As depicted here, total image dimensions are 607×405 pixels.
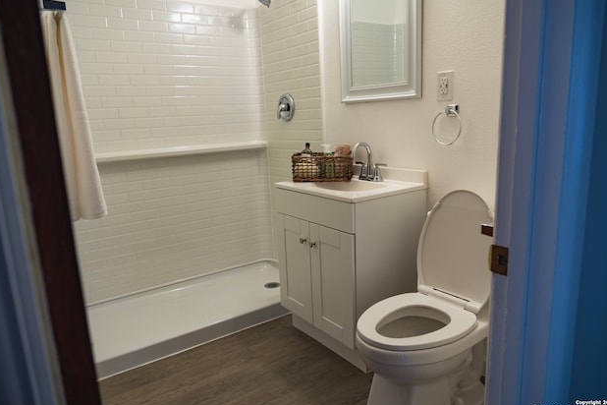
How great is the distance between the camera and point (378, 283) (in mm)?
2046

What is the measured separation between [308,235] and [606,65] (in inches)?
61.1

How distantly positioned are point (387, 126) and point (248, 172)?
1.37 metres

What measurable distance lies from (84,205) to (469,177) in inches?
65.3

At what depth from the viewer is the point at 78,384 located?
46cm

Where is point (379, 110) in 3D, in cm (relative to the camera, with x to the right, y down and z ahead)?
(41, -49, 226)

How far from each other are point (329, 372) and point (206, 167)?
169 cm

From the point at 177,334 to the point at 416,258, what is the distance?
138cm

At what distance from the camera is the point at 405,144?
2.16 meters

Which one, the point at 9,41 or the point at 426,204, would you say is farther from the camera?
the point at 426,204

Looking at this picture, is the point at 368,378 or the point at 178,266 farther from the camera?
the point at 178,266

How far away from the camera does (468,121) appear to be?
1841mm

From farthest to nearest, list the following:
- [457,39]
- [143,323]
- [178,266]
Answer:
[178,266], [143,323], [457,39]

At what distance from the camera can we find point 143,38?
2.72m

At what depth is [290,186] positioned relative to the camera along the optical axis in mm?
2275

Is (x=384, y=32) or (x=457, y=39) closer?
(x=457, y=39)

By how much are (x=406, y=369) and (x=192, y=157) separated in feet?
6.90

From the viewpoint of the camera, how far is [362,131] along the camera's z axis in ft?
7.85

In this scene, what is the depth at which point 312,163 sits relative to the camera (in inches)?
91.2

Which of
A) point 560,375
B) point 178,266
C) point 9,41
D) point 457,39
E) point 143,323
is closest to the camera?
point 9,41

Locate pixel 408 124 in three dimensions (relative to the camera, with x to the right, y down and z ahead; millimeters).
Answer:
(524, -391, 2122)

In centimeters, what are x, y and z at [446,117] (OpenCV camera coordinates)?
(65, -39, 194)

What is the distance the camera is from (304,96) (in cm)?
273
